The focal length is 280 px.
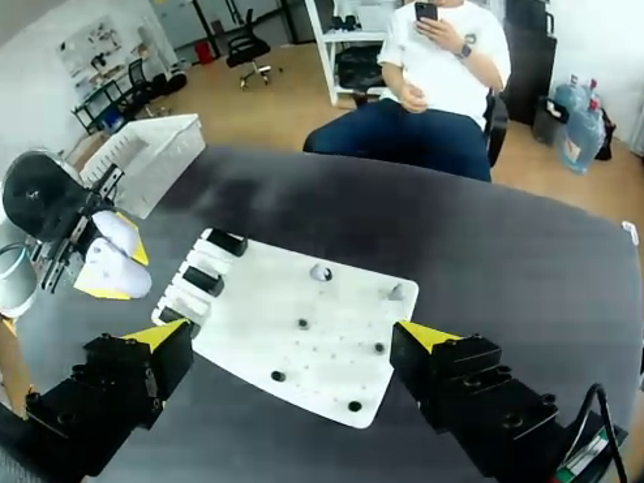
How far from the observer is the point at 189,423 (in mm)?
232

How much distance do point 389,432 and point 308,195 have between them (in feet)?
1.036

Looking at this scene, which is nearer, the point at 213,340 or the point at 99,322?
the point at 213,340

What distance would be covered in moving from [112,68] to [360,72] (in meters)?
3.474

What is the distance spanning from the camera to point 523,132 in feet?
4.653

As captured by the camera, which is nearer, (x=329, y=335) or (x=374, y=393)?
(x=374, y=393)

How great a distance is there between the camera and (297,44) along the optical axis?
317.0cm

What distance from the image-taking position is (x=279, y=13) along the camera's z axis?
278.0 cm

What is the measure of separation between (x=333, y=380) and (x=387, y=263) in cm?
14.1

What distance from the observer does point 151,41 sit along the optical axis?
9.209ft

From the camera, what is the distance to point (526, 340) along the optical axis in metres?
0.219

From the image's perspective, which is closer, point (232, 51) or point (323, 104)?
point (323, 104)

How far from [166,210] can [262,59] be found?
3.544 metres

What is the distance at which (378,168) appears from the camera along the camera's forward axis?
0.394 m

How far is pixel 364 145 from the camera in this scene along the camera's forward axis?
2.750ft

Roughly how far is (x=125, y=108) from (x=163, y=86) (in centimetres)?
108.1

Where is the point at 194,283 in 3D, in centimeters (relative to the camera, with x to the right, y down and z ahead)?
(-15.2, 5.2, 30.7)

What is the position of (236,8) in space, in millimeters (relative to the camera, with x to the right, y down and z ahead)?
(-1151, -3344, 2753)

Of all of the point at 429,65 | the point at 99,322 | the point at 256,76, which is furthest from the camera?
the point at 256,76

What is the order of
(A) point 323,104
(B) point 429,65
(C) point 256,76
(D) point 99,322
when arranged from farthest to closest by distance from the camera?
(C) point 256,76, (A) point 323,104, (B) point 429,65, (D) point 99,322

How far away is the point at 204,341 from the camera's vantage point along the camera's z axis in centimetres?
28.4

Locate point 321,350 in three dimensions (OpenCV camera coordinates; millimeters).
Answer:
(1, 108, 259)

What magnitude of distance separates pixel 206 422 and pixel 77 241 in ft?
0.741
